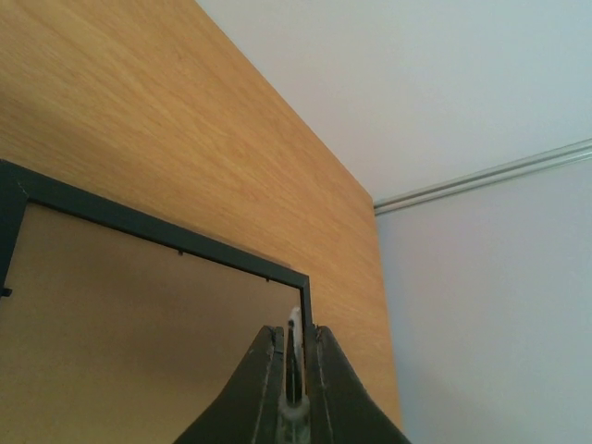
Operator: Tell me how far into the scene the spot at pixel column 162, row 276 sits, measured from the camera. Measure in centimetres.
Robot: It's 27.9 cm away.
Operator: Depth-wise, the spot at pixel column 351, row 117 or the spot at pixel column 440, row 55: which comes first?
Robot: The spot at pixel column 440, row 55 is closer.
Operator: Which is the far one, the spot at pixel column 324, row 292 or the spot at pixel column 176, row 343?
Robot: The farther one is the spot at pixel column 324, row 292.
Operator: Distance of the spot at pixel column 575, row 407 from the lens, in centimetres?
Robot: The spot at pixel column 575, row 407 sits about 59.8 cm away.
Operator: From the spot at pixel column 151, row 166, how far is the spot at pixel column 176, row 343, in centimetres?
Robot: The distance is about 15.5 cm.
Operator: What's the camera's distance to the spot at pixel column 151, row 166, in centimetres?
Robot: Close to 32.3 cm.
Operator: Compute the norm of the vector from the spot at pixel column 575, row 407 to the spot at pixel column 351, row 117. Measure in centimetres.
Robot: Somewhere around 61.8 cm.
